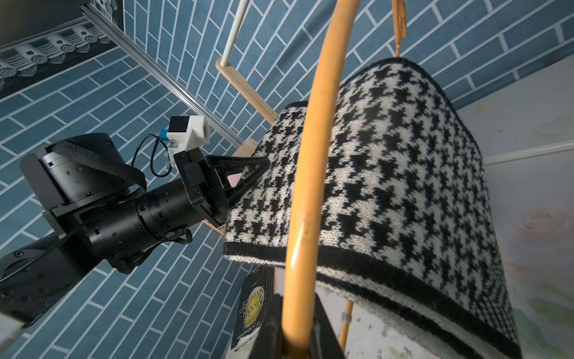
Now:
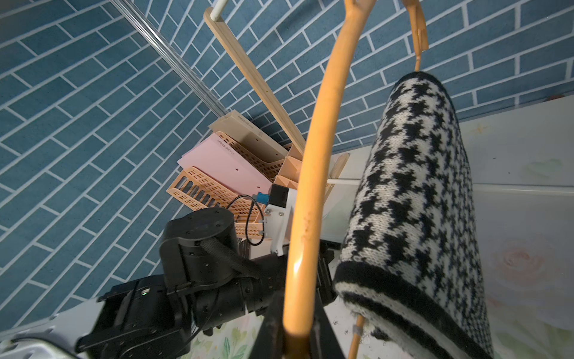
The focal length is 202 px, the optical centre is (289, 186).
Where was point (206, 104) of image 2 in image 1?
[227, 140]
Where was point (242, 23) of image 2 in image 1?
[248, 67]
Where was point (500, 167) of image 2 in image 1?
[508, 138]
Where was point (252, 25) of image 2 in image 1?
[257, 67]
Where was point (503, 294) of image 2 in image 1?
[528, 259]
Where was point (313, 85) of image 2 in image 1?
hidden
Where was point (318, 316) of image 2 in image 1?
on the gripper
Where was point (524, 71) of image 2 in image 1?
[513, 46]
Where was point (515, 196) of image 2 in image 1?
[527, 161]
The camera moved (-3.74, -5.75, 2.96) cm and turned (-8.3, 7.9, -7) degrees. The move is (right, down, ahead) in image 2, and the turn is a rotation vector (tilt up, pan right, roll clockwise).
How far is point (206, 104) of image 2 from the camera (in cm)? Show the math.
Match in image 1: (227, 140)
Lens distortion: small
Without the rotation = (227, 140) rotated by (8.3, -7.9, 7) degrees = (200, 95)
Disparity in y = 95 - 104 = -9 px, too small to triangulate
Estimated depth ~ 77.0 cm
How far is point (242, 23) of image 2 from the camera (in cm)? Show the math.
Match in image 1: (248, 67)
Lens distortion: small, but non-square pixels can throw off triangulation
Estimated depth ~ 52.2 cm
